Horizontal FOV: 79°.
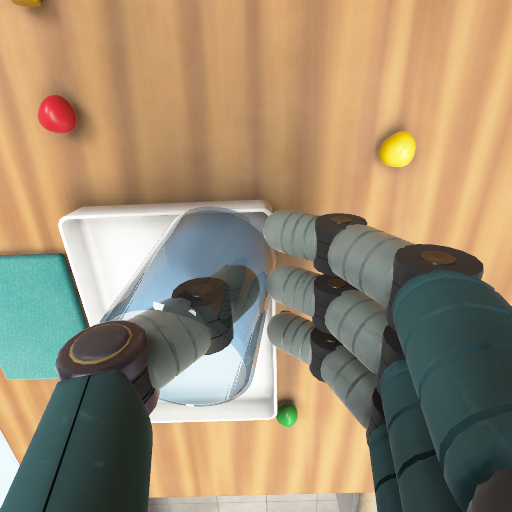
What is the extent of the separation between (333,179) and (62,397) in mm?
217

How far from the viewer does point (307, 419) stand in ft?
1.17

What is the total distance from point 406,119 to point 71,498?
268 mm

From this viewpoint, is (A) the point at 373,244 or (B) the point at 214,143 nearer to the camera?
(A) the point at 373,244

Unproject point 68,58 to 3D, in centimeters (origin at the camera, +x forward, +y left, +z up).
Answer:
(21.0, 12.8, 13.4)

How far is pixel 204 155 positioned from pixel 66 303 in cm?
18.5

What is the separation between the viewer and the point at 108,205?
25.2 centimetres

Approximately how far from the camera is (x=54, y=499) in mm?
74

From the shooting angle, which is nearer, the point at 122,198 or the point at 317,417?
the point at 122,198

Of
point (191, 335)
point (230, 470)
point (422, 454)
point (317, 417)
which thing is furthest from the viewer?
point (230, 470)

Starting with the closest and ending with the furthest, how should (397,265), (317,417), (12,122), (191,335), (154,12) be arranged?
(397,265), (191,335), (154,12), (12,122), (317,417)

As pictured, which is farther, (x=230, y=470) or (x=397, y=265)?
(x=230, y=470)

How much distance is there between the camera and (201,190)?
0.25 metres

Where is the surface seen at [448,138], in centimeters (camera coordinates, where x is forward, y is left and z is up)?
(23.1, -14.4, 8.8)

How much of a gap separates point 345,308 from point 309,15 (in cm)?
18.8

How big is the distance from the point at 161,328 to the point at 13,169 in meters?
0.20

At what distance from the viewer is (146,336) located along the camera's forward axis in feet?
0.43

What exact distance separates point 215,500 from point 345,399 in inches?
87.54

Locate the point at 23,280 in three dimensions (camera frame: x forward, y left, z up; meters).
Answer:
(0.272, 0.204, -0.022)

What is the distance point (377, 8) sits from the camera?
0.20 metres

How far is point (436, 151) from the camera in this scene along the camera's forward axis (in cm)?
23.5

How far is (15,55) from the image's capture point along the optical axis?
210mm

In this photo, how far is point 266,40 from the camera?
0.21 m
